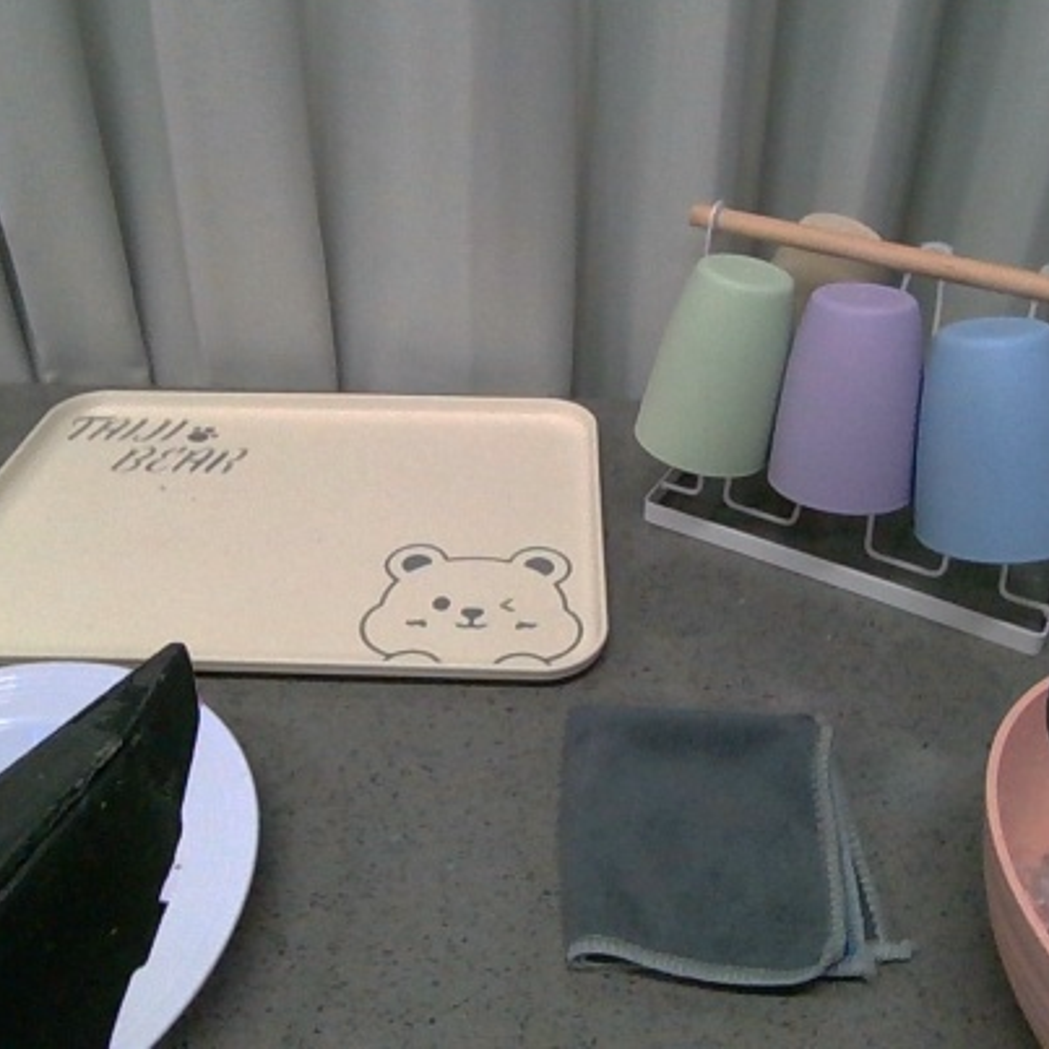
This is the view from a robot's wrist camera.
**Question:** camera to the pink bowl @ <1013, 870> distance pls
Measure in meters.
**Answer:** 0.319 m

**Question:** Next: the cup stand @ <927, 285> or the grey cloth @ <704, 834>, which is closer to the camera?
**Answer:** the grey cloth

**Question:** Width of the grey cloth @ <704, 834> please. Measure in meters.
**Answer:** 0.125 m

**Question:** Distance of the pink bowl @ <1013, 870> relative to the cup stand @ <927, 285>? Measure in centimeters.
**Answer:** 34.3 cm

